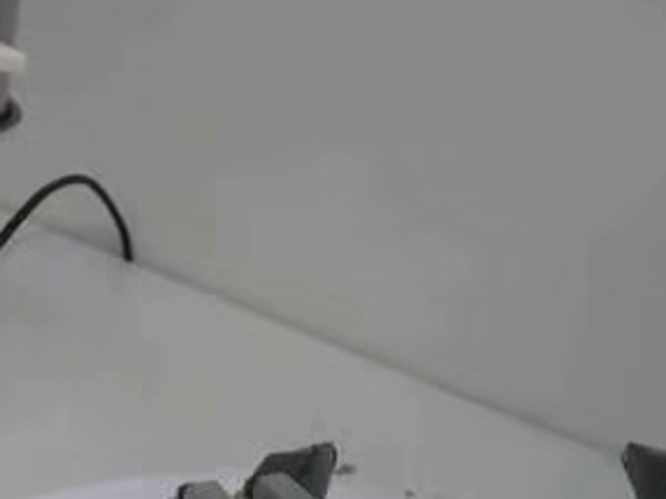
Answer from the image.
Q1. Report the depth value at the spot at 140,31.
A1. 63.0 cm

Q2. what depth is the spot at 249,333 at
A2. 58.1 cm

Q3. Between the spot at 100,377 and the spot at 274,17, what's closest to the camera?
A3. the spot at 100,377

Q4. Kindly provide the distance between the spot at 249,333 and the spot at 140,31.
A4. 25.4 cm

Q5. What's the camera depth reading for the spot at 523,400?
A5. 53.4 cm

